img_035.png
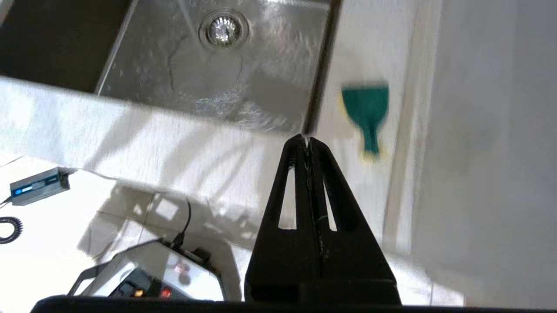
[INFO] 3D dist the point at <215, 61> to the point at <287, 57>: 16.3 cm
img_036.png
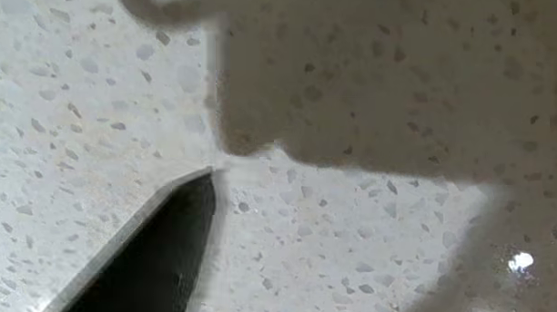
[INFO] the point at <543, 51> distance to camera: 11.4 cm
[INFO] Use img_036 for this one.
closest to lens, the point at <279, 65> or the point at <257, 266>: The point at <279, 65>
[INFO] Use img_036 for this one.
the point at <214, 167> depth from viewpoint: 14.9 cm
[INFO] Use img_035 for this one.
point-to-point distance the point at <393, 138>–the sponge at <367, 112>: 4.6 cm
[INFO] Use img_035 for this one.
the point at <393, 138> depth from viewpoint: 35.9 cm
